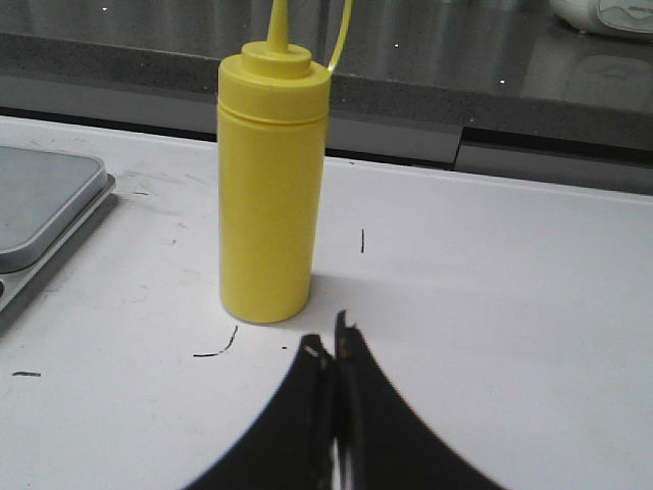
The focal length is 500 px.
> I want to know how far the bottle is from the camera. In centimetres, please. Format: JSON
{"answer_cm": 28.3}
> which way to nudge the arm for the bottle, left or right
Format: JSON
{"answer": "left"}
